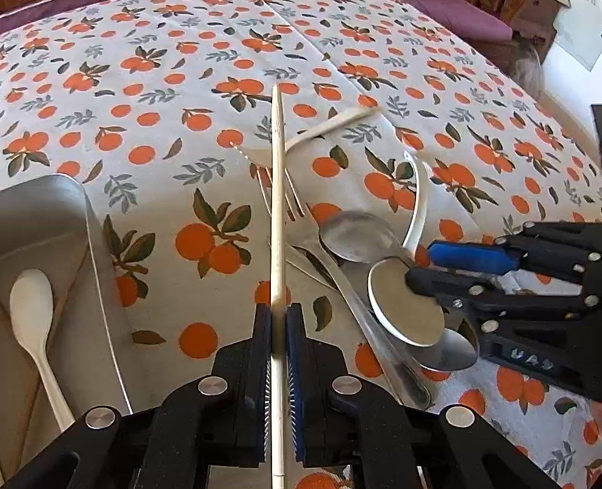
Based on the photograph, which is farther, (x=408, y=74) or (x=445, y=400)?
(x=408, y=74)

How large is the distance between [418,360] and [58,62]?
46.8cm

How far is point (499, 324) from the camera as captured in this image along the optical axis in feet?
0.472

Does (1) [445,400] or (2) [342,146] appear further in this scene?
(2) [342,146]

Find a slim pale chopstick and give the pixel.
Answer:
(278, 201)

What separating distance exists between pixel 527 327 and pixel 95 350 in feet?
0.704

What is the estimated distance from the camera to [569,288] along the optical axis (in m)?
0.243

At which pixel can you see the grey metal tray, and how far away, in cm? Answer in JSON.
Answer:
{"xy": [3, 213], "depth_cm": 16.2}

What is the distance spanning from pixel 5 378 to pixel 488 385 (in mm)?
288

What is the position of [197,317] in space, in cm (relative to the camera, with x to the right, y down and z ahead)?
(-5.7, 4.1, 19.3)

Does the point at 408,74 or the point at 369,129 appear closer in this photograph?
the point at 369,129

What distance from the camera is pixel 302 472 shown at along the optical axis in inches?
6.13

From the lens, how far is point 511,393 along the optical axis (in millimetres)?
191

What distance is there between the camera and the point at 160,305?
7.60 inches

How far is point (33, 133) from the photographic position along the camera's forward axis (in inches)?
9.89

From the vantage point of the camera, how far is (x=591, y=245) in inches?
6.12

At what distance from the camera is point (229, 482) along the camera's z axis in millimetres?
148

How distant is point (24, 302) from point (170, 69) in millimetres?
269

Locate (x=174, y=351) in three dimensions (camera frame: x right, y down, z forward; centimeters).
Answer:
(-6.7, 5.8, 18.1)
